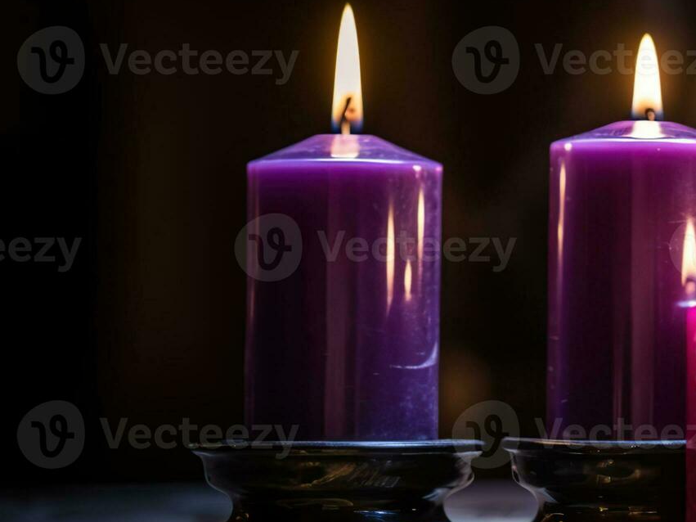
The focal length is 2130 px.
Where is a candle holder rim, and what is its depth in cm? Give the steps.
Position in the image: (338, 448)
Opposite edges: (186, 445), (481, 445)
Size in pixels = 481 - 186 = 295 px
Real size ~ 10.4 cm
Depth = focal length * real size / size in pixels = 2130 * 10.4 / 295 = 75.1 cm
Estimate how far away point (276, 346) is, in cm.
76.7
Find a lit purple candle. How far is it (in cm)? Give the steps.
Position in the image: (345, 278)
Opposite edges: (345, 7), (345, 437)
Size in pixels = 437 - 7 = 430 px
Real size ~ 15.5 cm
Depth = focal length * real size / size in pixels = 2130 * 15.5 / 430 = 76.8 cm
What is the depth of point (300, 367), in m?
0.77
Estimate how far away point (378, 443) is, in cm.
75.3
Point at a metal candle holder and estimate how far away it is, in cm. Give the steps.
Position in the image: (339, 504)
Opposite edges: (210, 484), (471, 481)
Size in pixels = sqrt((471 - 210)**2 + (484 - 481)**2) = 261 px
Real size ~ 9.3 cm
Depth = focal length * real size / size in pixels = 2130 * 9.3 / 261 = 75.9 cm
